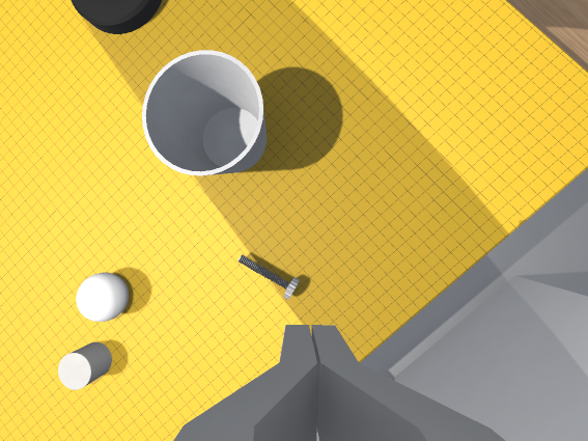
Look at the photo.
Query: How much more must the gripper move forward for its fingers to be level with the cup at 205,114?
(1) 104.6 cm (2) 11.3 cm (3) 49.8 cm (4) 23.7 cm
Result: (4) 23.7 cm
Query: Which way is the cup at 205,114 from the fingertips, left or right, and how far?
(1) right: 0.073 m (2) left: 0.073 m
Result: (2) left: 0.073 m
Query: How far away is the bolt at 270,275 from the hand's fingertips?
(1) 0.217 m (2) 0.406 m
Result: (1) 0.217 m
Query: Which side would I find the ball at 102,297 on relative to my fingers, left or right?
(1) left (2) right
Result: (1) left
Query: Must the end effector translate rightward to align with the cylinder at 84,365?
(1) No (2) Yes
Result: (1) No
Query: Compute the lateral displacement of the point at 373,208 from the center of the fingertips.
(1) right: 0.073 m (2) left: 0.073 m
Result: (1) right: 0.073 m
